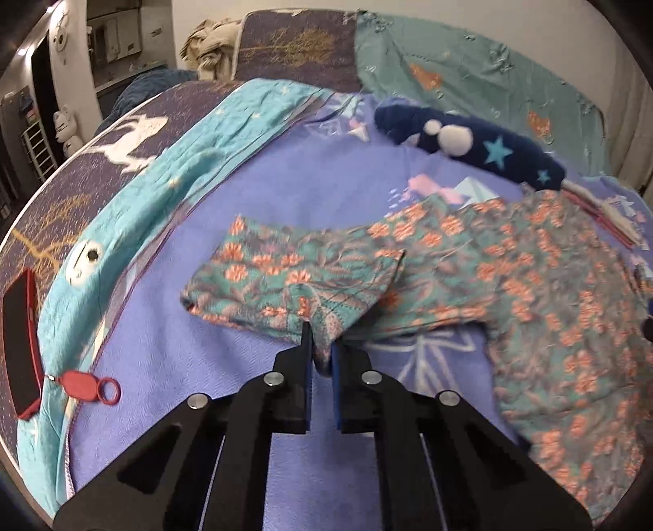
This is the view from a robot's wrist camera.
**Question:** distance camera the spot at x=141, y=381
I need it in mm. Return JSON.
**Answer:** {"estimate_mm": 128}

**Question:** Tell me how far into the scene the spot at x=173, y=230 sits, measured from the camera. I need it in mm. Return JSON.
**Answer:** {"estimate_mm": 221}

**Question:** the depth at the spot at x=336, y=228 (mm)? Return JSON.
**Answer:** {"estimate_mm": 247}

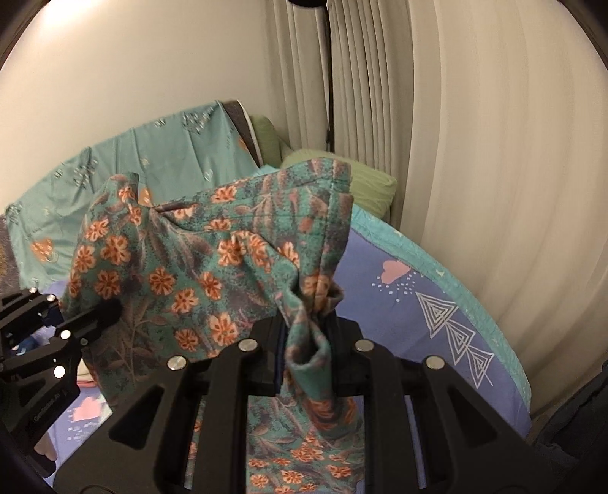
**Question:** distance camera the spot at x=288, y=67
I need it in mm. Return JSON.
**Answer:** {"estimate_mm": 904}

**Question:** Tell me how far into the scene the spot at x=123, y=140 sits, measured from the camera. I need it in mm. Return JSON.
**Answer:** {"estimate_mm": 715}

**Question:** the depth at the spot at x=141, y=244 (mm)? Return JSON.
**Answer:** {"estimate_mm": 118}

